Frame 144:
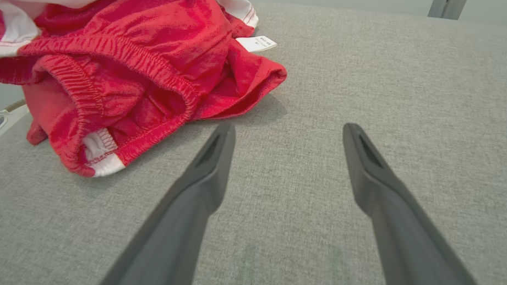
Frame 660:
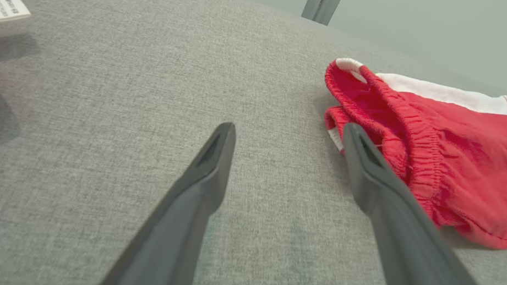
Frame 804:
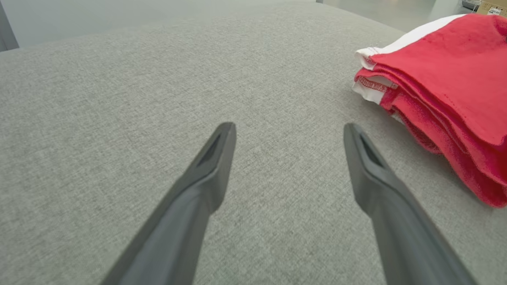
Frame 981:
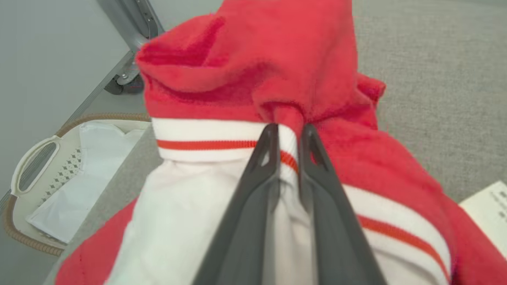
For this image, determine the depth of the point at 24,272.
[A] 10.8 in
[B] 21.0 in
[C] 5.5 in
B
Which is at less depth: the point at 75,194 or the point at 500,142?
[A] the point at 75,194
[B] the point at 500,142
B
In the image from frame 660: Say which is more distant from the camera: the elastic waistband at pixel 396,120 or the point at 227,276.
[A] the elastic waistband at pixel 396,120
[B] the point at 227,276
A
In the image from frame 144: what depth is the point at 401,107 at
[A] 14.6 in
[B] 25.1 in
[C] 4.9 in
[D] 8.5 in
D
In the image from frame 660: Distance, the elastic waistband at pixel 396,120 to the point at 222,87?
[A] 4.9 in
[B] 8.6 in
A
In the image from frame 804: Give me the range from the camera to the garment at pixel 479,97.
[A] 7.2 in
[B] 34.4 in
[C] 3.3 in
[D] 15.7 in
A
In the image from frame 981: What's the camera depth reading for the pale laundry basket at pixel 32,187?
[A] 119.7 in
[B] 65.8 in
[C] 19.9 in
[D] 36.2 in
C
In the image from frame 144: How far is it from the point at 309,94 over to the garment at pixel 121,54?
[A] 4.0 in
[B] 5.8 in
B
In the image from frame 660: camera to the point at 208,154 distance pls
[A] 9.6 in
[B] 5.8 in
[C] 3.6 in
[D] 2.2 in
C
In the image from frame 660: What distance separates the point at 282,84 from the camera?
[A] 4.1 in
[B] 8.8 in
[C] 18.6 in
B
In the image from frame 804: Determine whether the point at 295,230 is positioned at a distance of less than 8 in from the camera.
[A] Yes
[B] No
A
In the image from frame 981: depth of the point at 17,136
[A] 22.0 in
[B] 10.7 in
A
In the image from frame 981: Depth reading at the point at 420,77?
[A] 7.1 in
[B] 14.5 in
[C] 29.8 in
A
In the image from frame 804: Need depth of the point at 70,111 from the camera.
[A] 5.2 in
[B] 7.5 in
B
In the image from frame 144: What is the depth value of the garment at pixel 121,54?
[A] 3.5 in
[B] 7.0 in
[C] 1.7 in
B
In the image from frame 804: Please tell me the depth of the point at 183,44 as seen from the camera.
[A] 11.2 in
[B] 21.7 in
A
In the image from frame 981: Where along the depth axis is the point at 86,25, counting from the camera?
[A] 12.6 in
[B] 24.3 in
B
